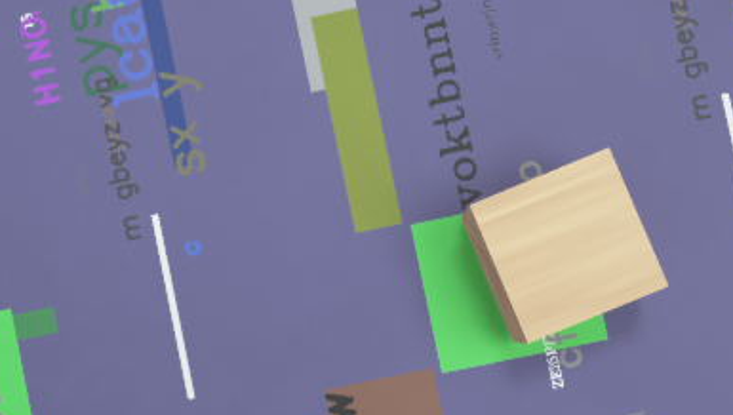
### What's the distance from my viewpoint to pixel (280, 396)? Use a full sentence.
The camera sees pixel (280, 396) at a depth of 9.4 inches.

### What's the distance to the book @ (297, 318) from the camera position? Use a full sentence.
From the viewpoint of this photo, the book @ (297, 318) is 9.5 inches away.

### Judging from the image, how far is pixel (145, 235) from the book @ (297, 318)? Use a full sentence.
The Euclidean distance from pixel (145, 235) to the book @ (297, 318) measures 1.2 inches.

